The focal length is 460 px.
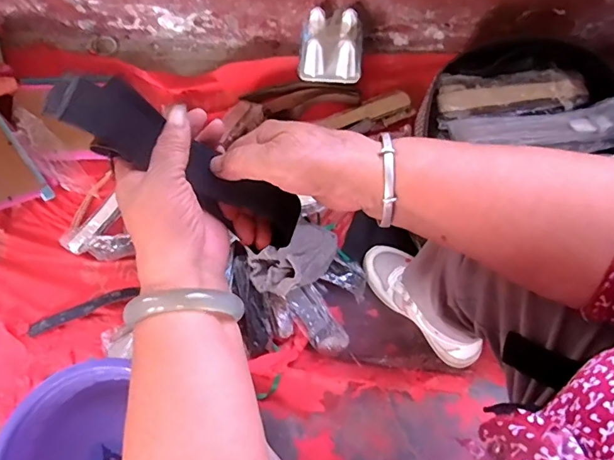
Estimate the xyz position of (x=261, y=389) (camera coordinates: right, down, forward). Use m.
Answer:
(-0.075, 0.259, 0.752)

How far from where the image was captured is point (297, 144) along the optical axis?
296 millimetres

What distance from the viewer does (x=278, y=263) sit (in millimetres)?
754

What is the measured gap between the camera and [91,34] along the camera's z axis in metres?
1.022

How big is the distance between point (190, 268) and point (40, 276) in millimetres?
698

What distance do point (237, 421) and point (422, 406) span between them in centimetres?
58.2

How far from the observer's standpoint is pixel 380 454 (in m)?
0.750

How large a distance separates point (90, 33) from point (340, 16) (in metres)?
0.566

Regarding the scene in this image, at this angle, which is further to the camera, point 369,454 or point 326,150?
point 369,454

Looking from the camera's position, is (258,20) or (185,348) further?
(258,20)

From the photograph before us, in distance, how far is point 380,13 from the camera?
3.028 ft

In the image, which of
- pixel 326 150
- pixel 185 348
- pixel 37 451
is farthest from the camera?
pixel 37 451

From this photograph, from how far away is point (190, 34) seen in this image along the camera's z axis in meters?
1.017

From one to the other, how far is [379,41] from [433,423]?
76.6 centimetres

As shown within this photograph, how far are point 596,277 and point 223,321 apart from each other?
0.240 meters

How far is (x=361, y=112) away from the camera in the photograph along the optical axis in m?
0.923

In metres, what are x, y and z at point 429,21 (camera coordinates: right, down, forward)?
(0.249, -0.424, 0.938)

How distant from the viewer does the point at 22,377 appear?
0.779 m

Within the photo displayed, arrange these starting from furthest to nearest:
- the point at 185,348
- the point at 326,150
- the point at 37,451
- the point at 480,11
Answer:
the point at 480,11, the point at 37,451, the point at 326,150, the point at 185,348

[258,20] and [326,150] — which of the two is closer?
[326,150]

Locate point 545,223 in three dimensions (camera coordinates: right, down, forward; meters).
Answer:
(0.149, -0.004, 0.290)

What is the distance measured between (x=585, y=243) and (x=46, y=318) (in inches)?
32.50

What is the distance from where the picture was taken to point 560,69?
2.622 feet
